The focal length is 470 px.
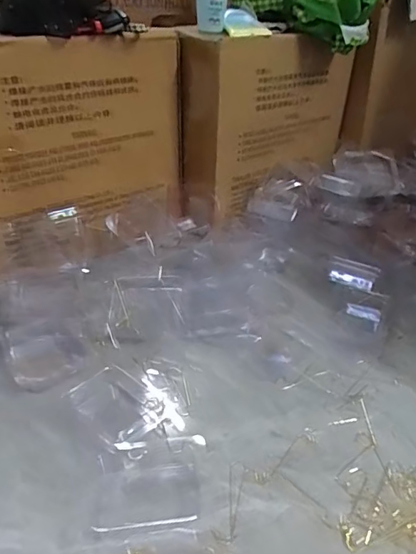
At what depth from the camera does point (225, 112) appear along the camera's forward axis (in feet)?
1.963

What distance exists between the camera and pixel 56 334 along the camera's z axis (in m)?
0.489

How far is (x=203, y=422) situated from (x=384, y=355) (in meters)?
0.214

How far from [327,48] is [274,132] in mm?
144

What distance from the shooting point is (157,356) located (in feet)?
1.584

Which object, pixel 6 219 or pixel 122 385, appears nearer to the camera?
pixel 122 385

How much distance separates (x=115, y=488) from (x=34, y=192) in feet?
1.144

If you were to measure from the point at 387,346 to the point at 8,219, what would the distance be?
0.453 meters

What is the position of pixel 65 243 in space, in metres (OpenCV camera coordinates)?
(-0.177, -0.042, 0.588)

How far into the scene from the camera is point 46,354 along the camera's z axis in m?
0.480

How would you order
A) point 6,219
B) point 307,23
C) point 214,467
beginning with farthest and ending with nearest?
point 307,23 > point 6,219 > point 214,467

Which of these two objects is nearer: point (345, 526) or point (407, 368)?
point (345, 526)

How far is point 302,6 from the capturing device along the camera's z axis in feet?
1.989

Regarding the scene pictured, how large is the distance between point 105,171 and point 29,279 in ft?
0.538

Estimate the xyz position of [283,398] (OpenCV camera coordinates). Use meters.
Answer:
(0.072, 0.115, 0.445)

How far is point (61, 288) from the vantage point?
0.543 meters

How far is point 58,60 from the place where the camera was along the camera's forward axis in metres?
0.498

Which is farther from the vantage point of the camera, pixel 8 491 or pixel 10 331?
pixel 10 331

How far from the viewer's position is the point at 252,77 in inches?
23.47

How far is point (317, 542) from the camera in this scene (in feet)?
1.087

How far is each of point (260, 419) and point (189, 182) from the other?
0.354m

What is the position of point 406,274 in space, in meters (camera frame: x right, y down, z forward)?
(0.259, -0.004, 0.603)

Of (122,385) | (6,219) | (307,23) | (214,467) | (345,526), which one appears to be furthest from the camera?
(307,23)
